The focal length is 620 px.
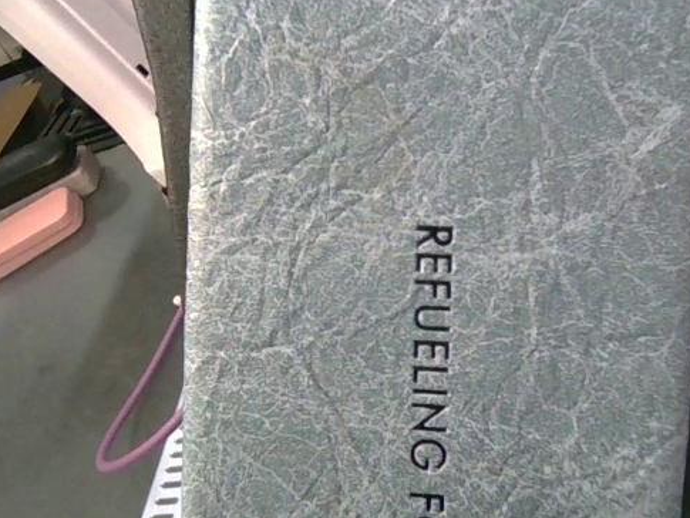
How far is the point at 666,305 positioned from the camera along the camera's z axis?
71mm

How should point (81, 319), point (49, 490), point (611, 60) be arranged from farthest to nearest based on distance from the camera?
point (81, 319), point (49, 490), point (611, 60)

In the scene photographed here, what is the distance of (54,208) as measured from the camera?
746 mm

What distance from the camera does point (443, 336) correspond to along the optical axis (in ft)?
0.24

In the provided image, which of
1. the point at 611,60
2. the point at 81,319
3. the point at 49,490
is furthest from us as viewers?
the point at 81,319

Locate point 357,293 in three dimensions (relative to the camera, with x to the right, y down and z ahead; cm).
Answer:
(0.2, 0.4, 7.5)

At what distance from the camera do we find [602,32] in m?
0.07

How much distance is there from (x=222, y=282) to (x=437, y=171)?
0.03 metres

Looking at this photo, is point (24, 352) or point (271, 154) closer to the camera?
point (271, 154)

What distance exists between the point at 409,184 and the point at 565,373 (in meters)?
0.03

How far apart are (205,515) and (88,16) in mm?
366

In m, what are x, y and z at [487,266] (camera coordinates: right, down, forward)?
(0.017, 0.001, 0.073)

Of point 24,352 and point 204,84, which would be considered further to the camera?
point 24,352

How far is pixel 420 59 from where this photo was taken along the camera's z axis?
0.07 metres

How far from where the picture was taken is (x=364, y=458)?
0.08 meters

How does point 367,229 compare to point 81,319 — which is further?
point 81,319

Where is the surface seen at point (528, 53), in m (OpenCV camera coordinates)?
(0.022, -0.025, 0.071)

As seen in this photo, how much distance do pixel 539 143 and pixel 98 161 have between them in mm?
832

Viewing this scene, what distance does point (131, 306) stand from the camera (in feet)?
2.00

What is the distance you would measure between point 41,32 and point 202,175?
0.35 metres

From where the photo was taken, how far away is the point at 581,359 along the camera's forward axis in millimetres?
72

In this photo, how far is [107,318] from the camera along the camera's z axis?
614 mm

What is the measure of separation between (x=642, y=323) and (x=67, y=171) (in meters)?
0.81
